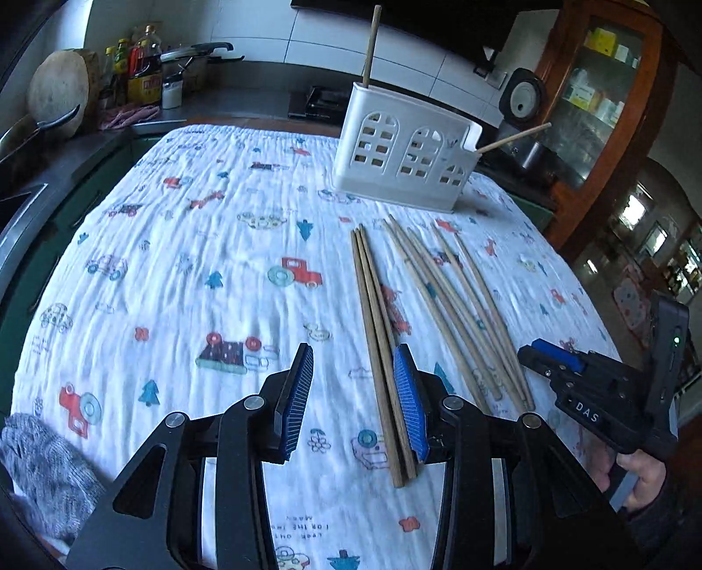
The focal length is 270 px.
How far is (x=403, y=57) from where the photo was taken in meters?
0.846

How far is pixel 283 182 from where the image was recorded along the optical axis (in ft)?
1.091

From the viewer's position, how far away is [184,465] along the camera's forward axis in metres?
0.049

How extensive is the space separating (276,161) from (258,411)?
387 mm

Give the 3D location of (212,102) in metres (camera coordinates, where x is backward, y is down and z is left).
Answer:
(-0.601, -0.549, 0.431)

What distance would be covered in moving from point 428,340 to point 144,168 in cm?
44.4

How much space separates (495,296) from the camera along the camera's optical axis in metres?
0.286

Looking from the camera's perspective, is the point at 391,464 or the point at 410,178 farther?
the point at 410,178

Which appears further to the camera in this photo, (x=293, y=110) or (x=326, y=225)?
(x=293, y=110)

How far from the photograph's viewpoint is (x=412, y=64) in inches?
34.47

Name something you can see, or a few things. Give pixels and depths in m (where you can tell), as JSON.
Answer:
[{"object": "patterned white cloth", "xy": [175, 286], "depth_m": 0.186}, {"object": "round board", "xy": [62, 88]}, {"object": "white utensil holder", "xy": [400, 153], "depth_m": 0.311}, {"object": "wooden cabinet", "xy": [605, 110]}]

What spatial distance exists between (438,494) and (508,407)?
0.333 feet

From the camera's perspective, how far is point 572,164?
88.2 cm

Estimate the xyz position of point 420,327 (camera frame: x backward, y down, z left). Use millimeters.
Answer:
(-228, 38, -57)

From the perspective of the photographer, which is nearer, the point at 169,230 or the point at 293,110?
the point at 169,230

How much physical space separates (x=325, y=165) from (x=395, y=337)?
30.4cm

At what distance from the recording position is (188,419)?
65mm

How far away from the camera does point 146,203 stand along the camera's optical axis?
0.240 metres
